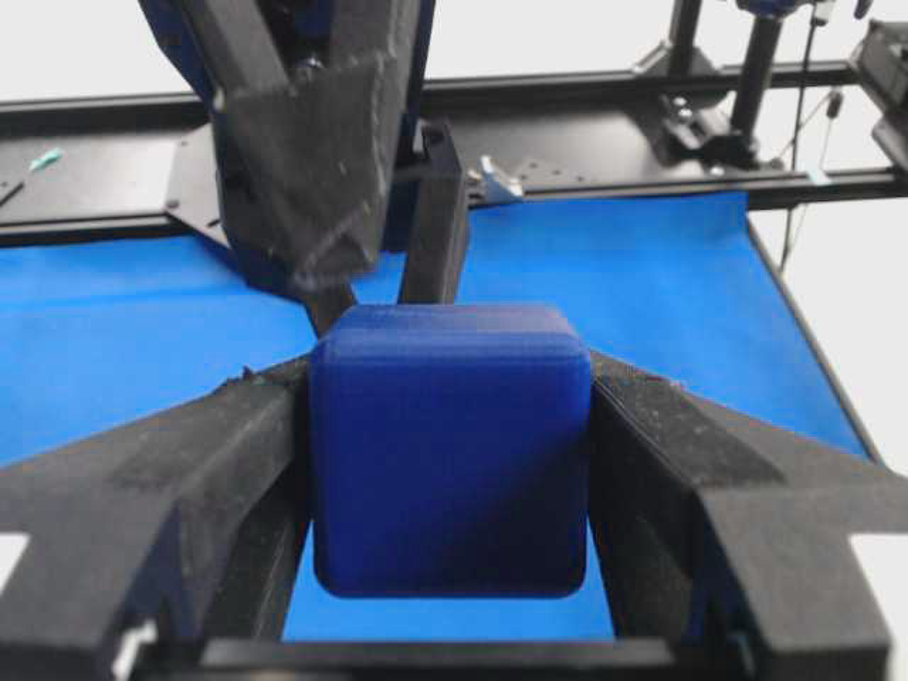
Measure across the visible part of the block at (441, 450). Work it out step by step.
Actual size: about 4.4 cm
Opposite edges: (311, 450), (586, 450)
Size in pixels = 586 - 311 = 275 px
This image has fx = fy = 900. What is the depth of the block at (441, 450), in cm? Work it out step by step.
Distance = focal length * actual size / size in pixels = 900 * 4.4 / 275 = 14.4 cm
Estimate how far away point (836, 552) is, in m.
0.087
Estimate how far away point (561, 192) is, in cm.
66.3
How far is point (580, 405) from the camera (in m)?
0.142
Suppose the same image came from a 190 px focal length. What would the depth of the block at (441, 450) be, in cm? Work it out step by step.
Distance = focal length * actual size / size in pixels = 190 * 4.4 / 275 = 3.0 cm
